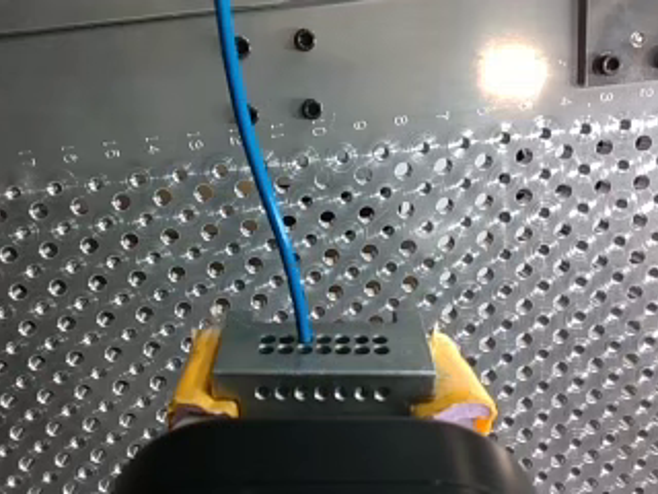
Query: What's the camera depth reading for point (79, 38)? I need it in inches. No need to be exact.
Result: Its depth is about 11 inches.
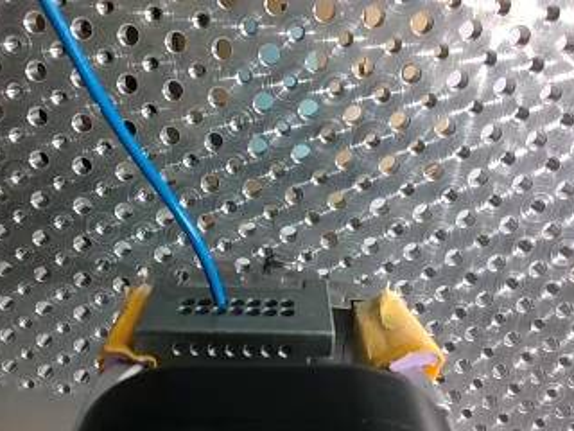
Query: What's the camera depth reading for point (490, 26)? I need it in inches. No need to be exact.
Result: Its depth is about 9 inches.
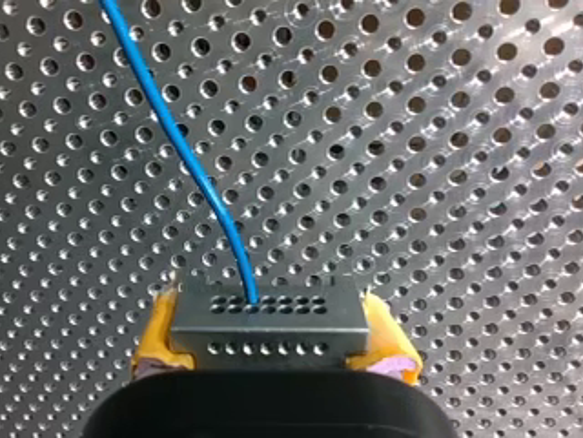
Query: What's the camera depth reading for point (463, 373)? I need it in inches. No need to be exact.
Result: Its depth is about 14 inches.
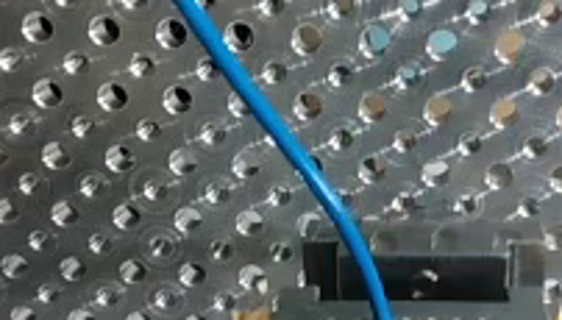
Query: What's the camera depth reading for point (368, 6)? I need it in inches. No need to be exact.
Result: Its depth is about 10 inches.
